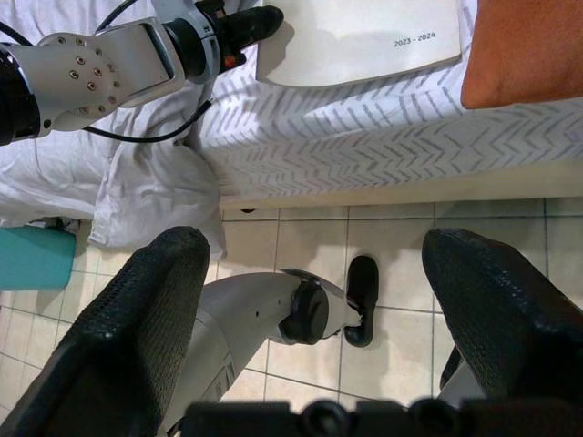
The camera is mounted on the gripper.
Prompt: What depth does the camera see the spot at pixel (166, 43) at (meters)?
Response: 0.28

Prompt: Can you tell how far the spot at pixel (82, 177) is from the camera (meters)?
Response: 0.65

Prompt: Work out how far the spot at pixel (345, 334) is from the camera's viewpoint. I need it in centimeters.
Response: 73

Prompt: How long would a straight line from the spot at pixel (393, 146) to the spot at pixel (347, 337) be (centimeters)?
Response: 46

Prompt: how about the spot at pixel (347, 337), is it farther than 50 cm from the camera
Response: Yes

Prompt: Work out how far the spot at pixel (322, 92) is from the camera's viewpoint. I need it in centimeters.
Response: 38

